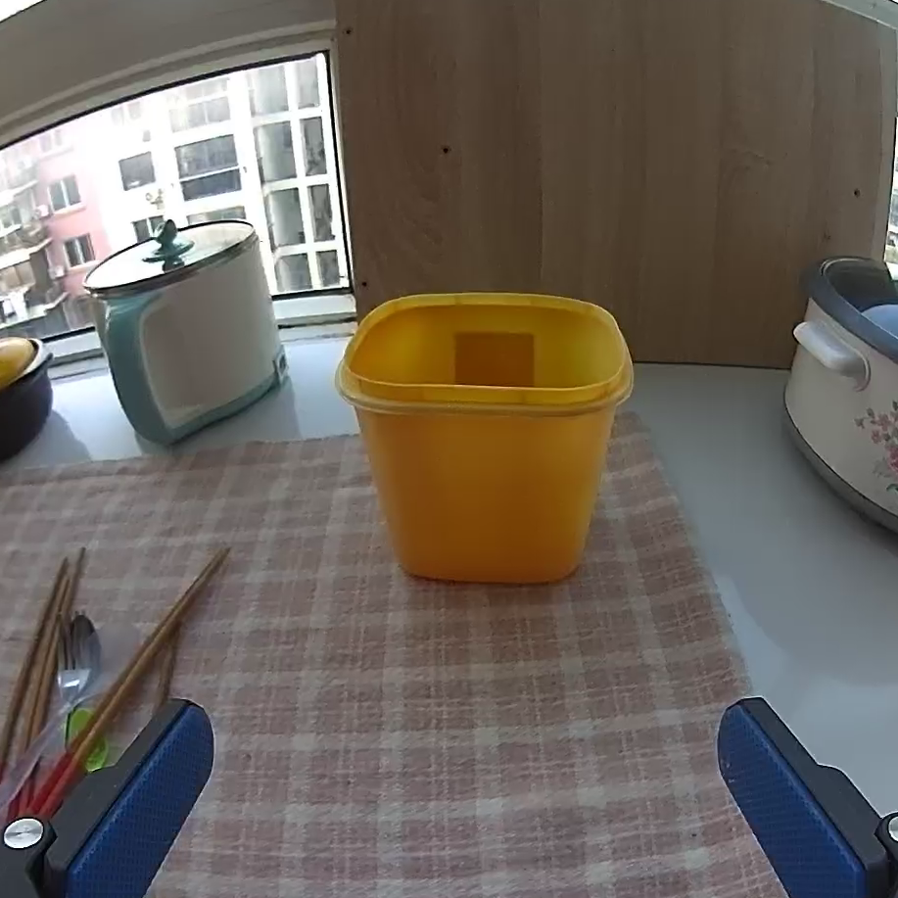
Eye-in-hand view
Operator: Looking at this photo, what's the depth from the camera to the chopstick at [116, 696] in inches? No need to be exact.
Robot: Roughly 12 inches.
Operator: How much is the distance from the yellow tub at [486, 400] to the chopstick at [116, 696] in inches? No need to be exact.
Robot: Roughly 10 inches.
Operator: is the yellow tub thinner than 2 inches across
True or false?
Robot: False.
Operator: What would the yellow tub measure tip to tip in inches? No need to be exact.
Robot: Roughly 7 inches.
